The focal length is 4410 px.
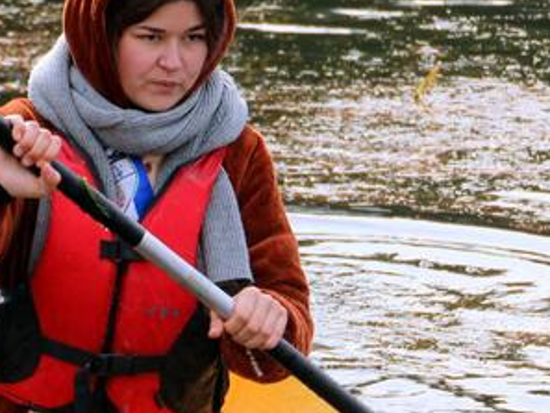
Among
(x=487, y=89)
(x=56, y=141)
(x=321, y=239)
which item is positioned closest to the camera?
(x=56, y=141)

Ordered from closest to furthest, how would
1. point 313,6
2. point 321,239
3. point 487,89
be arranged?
point 321,239 → point 487,89 → point 313,6

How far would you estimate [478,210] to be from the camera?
13.7 meters

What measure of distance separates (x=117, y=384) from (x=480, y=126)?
307 inches

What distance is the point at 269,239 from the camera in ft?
27.7

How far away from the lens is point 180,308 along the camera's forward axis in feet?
26.9

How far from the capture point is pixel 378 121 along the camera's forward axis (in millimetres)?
16099

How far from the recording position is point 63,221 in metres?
8.10

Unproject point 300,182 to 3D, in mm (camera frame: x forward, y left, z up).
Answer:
(14330, -84, 78)

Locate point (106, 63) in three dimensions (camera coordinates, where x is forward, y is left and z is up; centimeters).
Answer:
(805, 31, 26)

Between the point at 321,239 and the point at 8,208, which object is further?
the point at 321,239

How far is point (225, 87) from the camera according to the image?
837 centimetres

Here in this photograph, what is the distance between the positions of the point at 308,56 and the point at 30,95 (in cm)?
1024

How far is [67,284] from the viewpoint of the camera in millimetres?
8129

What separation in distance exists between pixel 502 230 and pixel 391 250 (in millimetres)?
458

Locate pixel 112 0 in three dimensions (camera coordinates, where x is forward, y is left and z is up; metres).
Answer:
(8.01, 0.30, 0.37)

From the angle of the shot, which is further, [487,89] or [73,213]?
[487,89]

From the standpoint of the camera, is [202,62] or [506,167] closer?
[202,62]

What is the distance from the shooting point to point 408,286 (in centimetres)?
1234

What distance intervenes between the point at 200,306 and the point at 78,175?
21.4 inches

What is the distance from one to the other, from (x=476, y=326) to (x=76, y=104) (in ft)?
11.9

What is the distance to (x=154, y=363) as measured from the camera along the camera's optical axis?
8200 mm

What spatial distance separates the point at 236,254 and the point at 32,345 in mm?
415
